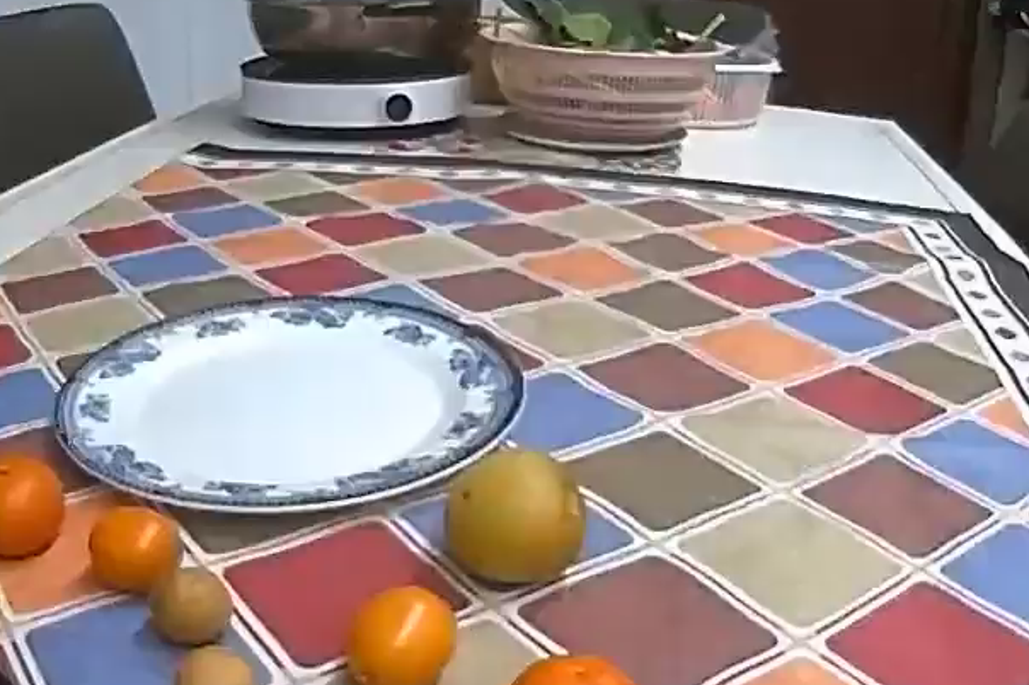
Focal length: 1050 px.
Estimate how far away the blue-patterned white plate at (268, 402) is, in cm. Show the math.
Real span ≈ 21.4 cm
Edges: (56, 415), (521, 395)
Apparent span = √((521 - 56)² + (415 - 395)²) = 465 px
Distance from the camera = focal length × real span / apparent span = 1050 × 21.4 / 465 = 48.3 cm
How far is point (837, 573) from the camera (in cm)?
38.4
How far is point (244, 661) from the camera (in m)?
0.304
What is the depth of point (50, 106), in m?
1.114
